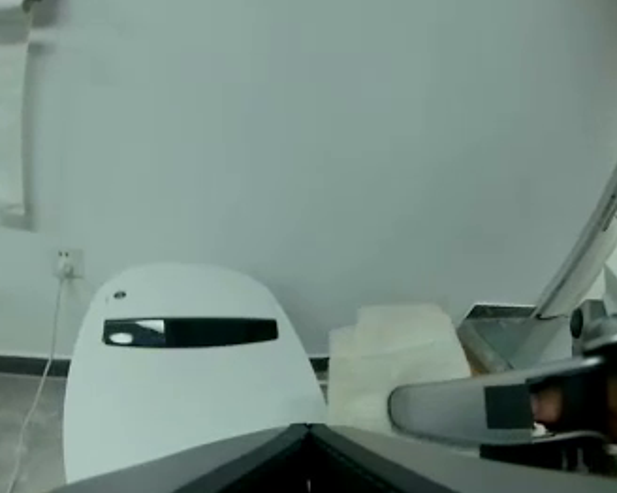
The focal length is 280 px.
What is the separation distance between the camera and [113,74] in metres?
0.46

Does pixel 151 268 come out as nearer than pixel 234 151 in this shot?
Yes

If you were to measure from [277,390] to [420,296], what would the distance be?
33.51 inches

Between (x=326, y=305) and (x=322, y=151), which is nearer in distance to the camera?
(x=322, y=151)

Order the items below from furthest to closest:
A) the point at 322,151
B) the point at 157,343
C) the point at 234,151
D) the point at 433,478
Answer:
the point at 322,151, the point at 234,151, the point at 157,343, the point at 433,478

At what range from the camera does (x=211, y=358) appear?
16.25 inches

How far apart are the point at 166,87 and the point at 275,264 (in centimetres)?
50.4

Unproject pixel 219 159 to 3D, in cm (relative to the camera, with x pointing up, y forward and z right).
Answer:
(19.8, 61.2, -19.6)

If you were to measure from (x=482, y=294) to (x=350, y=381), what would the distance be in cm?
142.1

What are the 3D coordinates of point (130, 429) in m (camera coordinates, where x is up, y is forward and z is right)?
(-0.227, 0.276, -0.229)

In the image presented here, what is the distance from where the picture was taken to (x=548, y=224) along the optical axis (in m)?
1.24

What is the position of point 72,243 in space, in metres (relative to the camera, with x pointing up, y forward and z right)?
(0.025, 0.558, -0.556)

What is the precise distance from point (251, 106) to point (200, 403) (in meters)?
0.58

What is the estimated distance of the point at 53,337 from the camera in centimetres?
62.3

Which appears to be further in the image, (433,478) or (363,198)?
(363,198)

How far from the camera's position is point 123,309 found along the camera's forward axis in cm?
40.3

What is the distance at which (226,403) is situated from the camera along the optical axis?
36.1 centimetres

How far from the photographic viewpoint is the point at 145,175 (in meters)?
0.57

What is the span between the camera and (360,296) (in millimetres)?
969

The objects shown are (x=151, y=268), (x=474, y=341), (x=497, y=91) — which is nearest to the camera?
(x=151, y=268)

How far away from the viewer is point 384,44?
609mm

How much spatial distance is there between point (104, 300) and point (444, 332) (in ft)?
1.66

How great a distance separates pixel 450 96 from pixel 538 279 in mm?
1418
